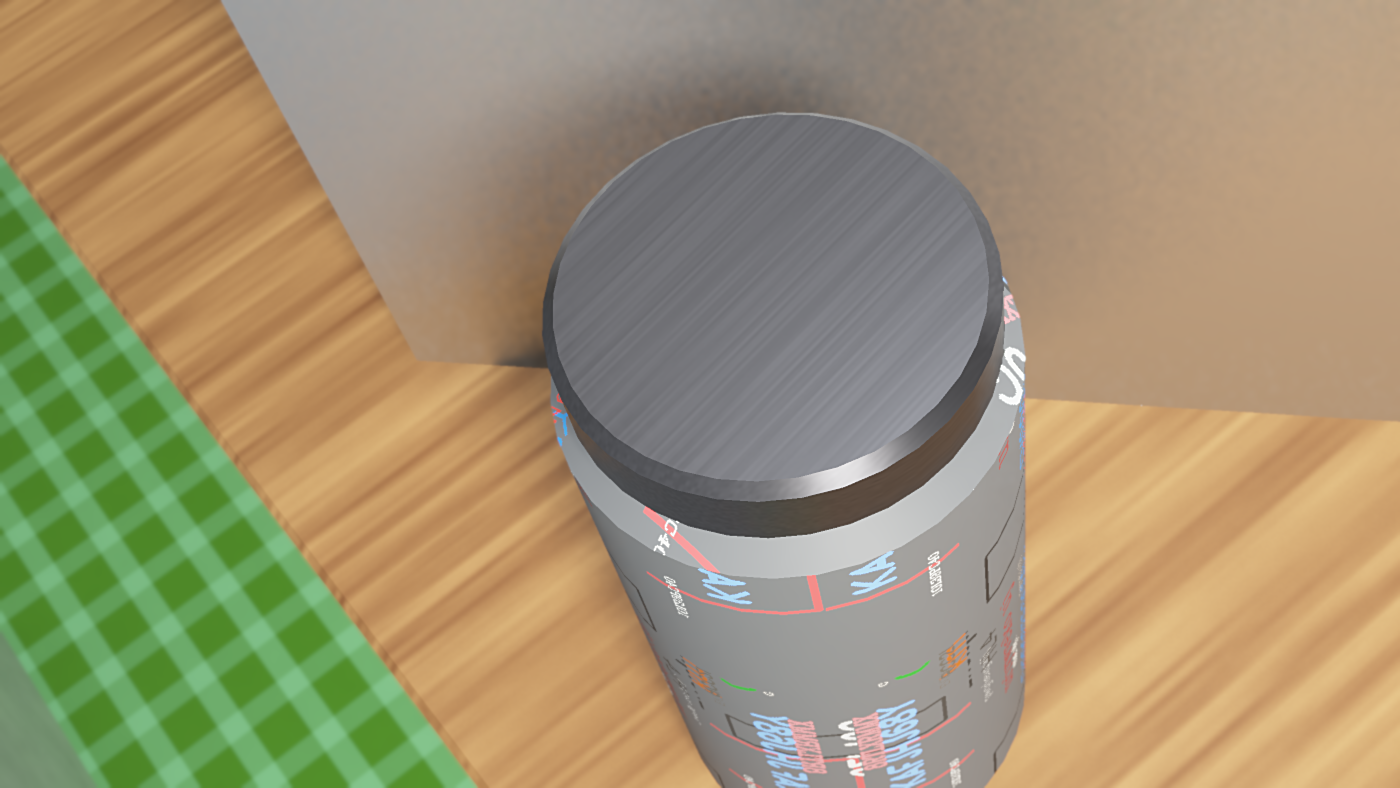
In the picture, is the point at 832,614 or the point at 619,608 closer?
the point at 832,614

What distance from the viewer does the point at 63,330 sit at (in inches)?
61.58

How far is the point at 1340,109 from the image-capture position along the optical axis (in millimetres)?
314

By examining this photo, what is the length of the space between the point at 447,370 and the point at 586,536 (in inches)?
2.35

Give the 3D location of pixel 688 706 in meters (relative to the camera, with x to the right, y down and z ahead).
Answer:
(-0.002, 0.057, 0.331)

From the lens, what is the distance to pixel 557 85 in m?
0.343

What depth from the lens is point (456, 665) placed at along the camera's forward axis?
1.321 feet

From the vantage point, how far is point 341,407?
17.42 inches

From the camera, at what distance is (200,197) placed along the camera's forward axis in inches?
19.04

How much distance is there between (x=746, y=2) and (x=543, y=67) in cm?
4.5

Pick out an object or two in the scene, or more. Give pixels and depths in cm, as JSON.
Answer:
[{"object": "jar", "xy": [804, 448], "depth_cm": 24.2}]

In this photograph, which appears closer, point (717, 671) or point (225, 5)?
point (717, 671)

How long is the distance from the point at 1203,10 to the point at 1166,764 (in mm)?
154

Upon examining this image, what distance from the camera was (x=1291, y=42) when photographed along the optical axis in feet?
0.990

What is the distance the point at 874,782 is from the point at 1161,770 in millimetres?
71

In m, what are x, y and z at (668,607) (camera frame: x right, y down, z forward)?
(-0.005, 0.033, 0.280)

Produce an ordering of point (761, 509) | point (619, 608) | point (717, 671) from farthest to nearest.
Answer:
point (619, 608) > point (717, 671) > point (761, 509)

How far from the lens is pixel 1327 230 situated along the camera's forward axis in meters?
0.344
